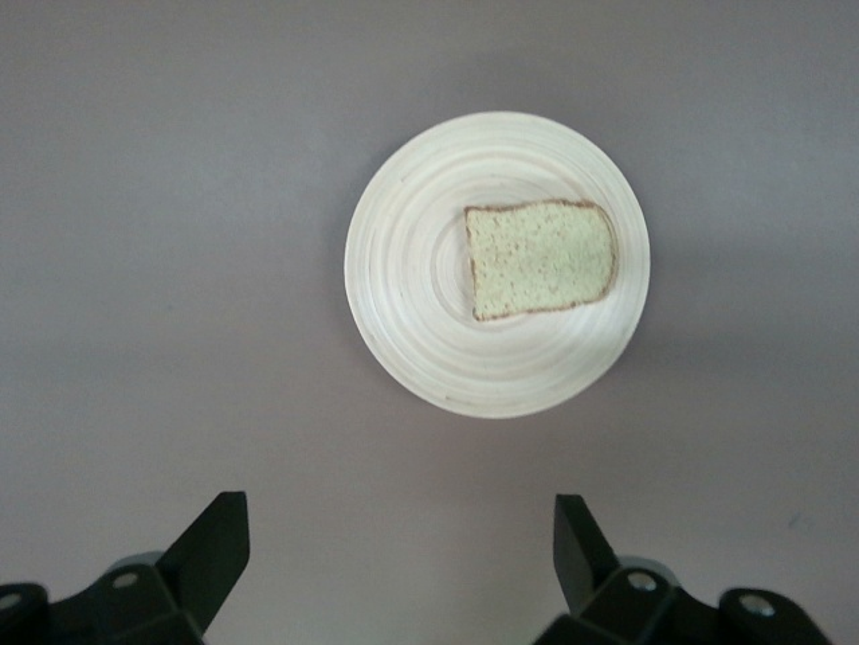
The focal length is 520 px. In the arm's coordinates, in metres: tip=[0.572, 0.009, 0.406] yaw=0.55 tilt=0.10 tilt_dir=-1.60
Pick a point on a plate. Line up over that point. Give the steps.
Plate: pixel (517, 366)
Spot straight below the gripper: (444, 322)
Error right in the picture ≈ 0.077 m
Error up in the picture ≈ -0.046 m
Picture right, in the arm's axes = (cos(yaw), sin(yaw)) = (cos(0.55), sin(0.55)) = (0.853, 0.523)
Picture up, in the arm's axes = (-sin(yaw), cos(yaw)) = (-0.523, 0.853)
Move = error right * picture right + error up * picture up = 0.077 * (0.853, 0.523) + (-0.046) * (-0.523, 0.853) = (0.090, 0.001) m
New position = tip + move = (0.572, 0.009) + (0.090, 0.001) = (0.662, 0.010) m
Length of the move = sqrt(0.090^2 + 0.001^2) = 0.090 m
Lined up already (within 0.02 m)? 0.090 >= 0.02, so no
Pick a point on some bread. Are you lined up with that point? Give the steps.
Bread: pixel (544, 255)
Spot straight below the gripper: (444, 322)
Error right in the picture ≈ 0.101 m
Error up in the picture ≈ 0.071 m
Picture right, in the arm's axes = (cos(yaw), sin(yaw)) = (cos(0.55), sin(0.55)) = (0.853, 0.523)
Picture up, in the arm's axes = (-sin(yaw), cos(yaw)) = (-0.523, 0.853)
Move = error right * picture right + error up * picture up = 0.101 * (0.853, 0.523) + 0.071 * (-0.523, 0.853) = (0.049, 0.113) m
New position = tip + move = (0.572, 0.009) + (0.049, 0.113) = (0.621, 0.122) m
Length of the move = sqrt(0.049^2 + 0.113^2) = 0.123 m
Lined up (within 0.02 m)? 0.123 >= 0.02, so no
